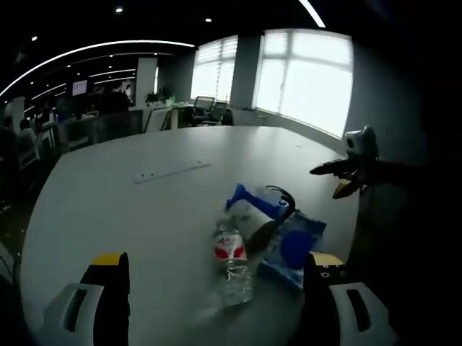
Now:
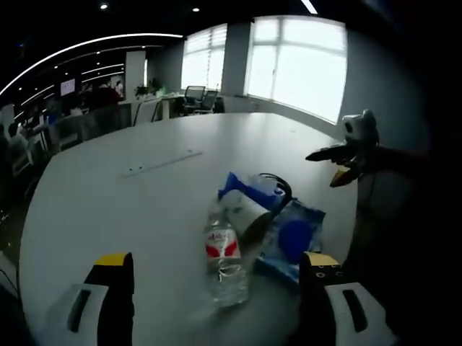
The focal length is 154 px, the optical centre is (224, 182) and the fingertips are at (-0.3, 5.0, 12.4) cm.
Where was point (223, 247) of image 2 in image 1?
[232, 249]
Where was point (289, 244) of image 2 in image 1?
[291, 252]
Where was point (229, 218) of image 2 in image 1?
[237, 225]
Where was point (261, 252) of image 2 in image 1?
[265, 258]
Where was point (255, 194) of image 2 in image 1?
[261, 205]
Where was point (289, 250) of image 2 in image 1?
[290, 257]
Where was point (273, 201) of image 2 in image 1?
[277, 211]
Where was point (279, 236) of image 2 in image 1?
[281, 245]
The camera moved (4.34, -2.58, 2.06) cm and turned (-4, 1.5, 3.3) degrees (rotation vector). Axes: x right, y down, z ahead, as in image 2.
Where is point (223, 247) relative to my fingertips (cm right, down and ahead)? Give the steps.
Same point in image 1: (232, 249)
Lens distortion: too large to triangulate
Depth by eye ≈ 21.0 cm
Right of the camera ≈ -0.1 cm
Down from the camera ≈ 9.5 cm
Offset = (right, down, depth) − fingertips = (-0.1, 9.5, 21.0) − (-0.3, 5.0, 12.4) = (0.2, 4.5, 8.6) cm
Between the fingers? no
